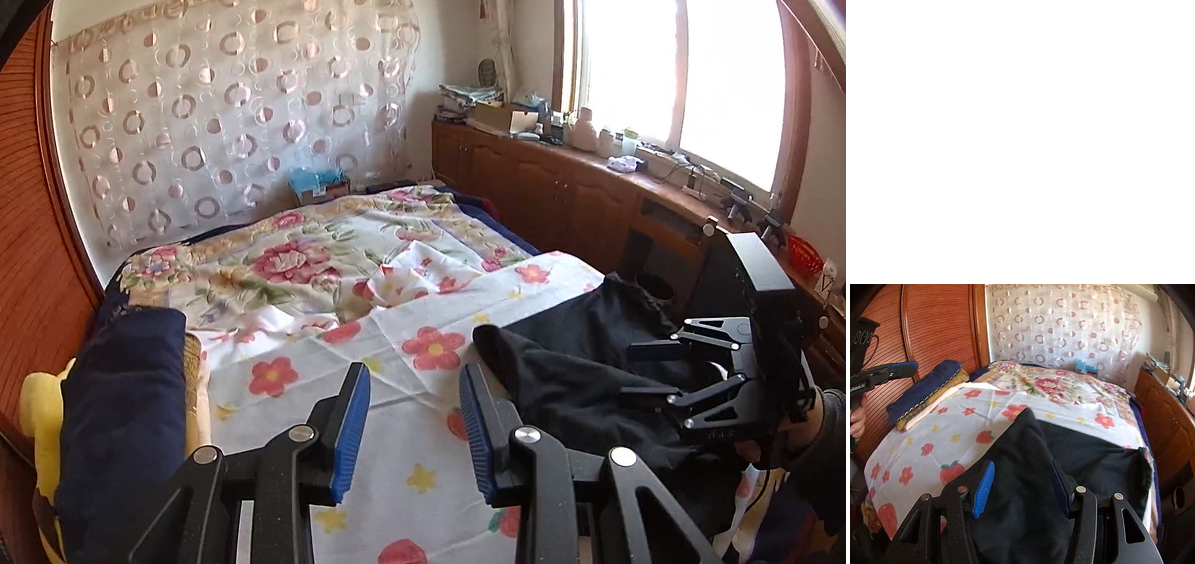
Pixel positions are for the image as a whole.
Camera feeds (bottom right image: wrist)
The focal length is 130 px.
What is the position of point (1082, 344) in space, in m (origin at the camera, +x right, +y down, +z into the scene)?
(0.810, -1.142, 1.381)

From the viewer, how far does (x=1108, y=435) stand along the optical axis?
0.824ft

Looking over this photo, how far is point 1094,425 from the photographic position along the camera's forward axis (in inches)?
10.83

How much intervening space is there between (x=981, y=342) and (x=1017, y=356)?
0.612 meters

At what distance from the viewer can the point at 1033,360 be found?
1805 mm

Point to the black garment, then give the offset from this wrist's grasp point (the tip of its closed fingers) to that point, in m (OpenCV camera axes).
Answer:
(1076, 456), offset (0.089, 0.007, 0.076)

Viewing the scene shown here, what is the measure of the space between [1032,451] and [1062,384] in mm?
945

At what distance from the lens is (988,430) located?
0.901 feet

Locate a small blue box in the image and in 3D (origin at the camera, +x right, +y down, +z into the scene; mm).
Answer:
[1086,368], at (847, -810, 1474)

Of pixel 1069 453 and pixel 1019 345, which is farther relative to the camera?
pixel 1019 345

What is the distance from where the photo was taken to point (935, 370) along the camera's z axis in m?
0.357

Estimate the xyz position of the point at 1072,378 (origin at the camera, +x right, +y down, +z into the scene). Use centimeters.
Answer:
(45.9, -46.1, 108.1)

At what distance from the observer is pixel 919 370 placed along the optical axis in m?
0.645

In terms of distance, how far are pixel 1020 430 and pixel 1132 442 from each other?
10.44 inches

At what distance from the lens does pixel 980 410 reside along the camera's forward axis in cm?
32.7

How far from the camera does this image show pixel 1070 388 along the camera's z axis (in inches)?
37.15

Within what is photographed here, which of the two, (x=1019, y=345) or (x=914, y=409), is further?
(x=1019, y=345)

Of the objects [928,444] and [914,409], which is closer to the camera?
[928,444]

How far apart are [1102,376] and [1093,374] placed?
23.3 cm
